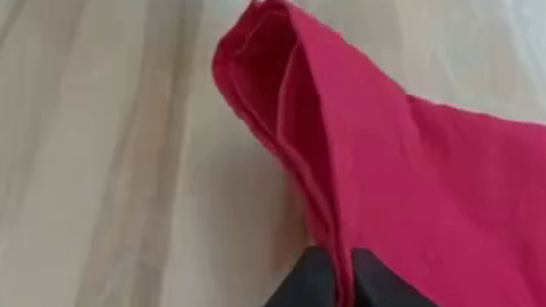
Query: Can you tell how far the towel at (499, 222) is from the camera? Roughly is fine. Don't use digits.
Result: eighteen centimetres
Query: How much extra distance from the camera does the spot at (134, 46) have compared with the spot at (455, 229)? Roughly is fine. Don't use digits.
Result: three centimetres
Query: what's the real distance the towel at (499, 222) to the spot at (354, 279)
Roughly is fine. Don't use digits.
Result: twelve centimetres
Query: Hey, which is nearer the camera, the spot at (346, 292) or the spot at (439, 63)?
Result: the spot at (346, 292)
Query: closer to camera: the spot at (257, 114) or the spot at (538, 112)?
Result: the spot at (257, 114)
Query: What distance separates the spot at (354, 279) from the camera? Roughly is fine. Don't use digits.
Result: nine centimetres
